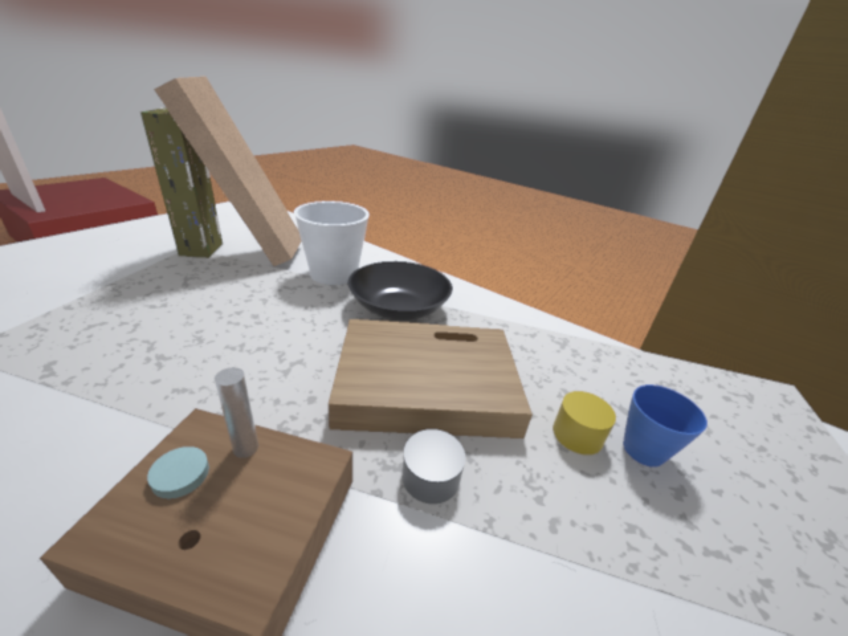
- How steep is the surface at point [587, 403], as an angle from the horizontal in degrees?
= 0
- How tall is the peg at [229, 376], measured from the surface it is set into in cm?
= 5.5
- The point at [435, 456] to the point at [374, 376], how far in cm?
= 8.0
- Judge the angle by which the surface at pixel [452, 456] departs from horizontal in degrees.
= 0
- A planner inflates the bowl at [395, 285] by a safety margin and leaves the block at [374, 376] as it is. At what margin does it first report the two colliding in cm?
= 1.4
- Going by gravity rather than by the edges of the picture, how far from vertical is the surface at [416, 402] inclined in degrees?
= 88
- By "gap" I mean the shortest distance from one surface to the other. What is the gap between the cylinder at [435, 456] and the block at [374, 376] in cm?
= 1.6
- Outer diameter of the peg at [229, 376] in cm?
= 1.4
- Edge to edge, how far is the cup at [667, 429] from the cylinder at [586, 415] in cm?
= 0.8
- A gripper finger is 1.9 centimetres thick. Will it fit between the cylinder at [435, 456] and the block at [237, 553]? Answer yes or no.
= yes
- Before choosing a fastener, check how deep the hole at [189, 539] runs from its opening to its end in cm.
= 0.7
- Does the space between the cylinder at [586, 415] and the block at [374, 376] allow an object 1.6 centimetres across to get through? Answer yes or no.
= yes
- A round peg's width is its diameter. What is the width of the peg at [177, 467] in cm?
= 2.7
